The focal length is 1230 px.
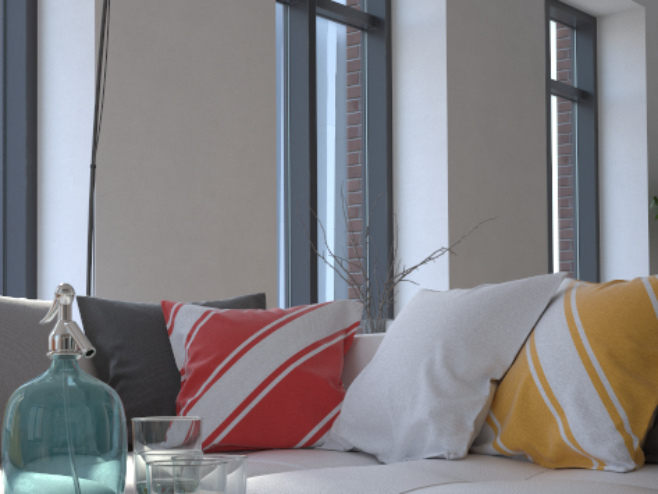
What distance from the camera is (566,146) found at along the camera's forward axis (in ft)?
27.1

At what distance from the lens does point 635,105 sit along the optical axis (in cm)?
821

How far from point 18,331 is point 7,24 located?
7.58ft

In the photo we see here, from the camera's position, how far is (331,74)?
6385mm

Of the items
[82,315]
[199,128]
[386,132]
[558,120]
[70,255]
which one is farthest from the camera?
[558,120]

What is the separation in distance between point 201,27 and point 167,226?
835 millimetres

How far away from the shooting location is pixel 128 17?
4.69 m

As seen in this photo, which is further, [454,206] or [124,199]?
[454,206]

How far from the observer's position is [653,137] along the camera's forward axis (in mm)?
8205

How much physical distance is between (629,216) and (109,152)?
179 inches

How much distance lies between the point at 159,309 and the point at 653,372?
4.55ft

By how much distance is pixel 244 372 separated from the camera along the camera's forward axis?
9.70 feet

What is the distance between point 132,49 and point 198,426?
357cm

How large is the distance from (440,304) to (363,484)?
2.51ft

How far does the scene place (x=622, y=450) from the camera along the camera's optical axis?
2284 mm

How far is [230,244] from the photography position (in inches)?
198

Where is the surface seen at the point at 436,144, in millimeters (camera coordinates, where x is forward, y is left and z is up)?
(6366, -542, 519)

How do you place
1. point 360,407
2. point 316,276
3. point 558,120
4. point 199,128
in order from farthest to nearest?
1. point 558,120
2. point 316,276
3. point 199,128
4. point 360,407

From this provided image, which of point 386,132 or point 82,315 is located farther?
point 386,132

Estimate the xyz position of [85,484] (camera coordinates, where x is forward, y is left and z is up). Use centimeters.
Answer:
(122, 24, -24)

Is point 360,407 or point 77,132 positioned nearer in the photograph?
point 360,407

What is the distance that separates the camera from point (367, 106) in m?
6.60

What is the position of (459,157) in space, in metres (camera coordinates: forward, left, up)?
(6.40, -0.67, 0.45)
